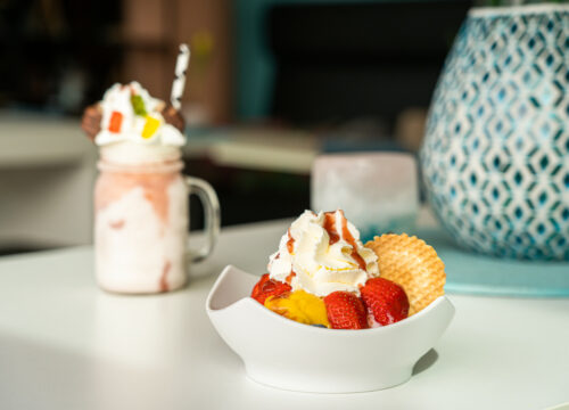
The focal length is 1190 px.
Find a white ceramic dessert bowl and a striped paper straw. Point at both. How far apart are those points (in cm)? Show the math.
White ceramic dessert bowl: at (315, 345), depth ≈ 73.9 cm
Striped paper straw: at (180, 76), depth ≈ 102.0 cm
Gap in the image plane ≈ 22.5 cm
Depth gap = 102.0 - 73.9 = 28.1 cm
Total distance = sqrt(gap in the image plane^2 + depth gap^2) = sqrt(22.5^2 + 28.1^2) = 36.0 cm
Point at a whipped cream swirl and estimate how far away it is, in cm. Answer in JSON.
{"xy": [323, 255], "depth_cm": 80.6}
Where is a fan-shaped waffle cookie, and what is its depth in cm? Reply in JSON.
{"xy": [411, 268], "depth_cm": 81.6}
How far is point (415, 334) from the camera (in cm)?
75.8
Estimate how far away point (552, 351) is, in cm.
85.4
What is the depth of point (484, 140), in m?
1.09
